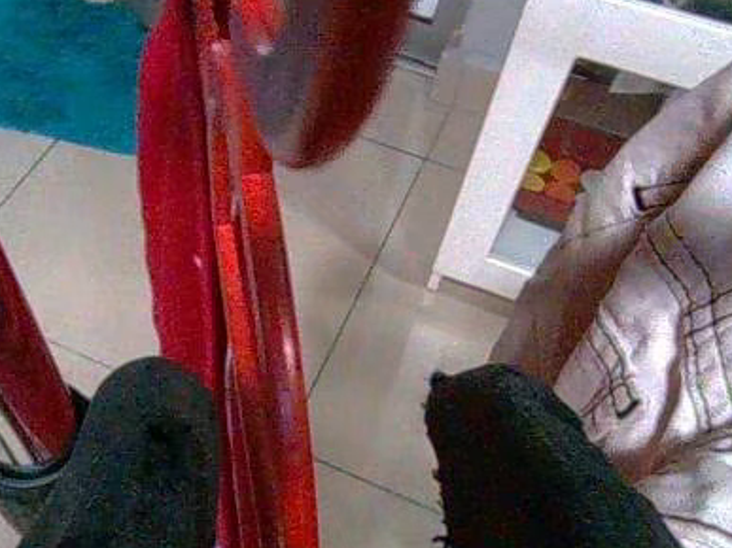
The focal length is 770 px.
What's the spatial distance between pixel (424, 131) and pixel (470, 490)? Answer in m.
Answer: 1.155 m
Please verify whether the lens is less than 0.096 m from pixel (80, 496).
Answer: yes
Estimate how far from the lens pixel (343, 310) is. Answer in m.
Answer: 1.028 m
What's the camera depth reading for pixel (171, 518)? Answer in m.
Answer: 0.068 m
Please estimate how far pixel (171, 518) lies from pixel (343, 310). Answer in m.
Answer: 0.961 m
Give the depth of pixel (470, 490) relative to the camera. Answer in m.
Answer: 0.086 m
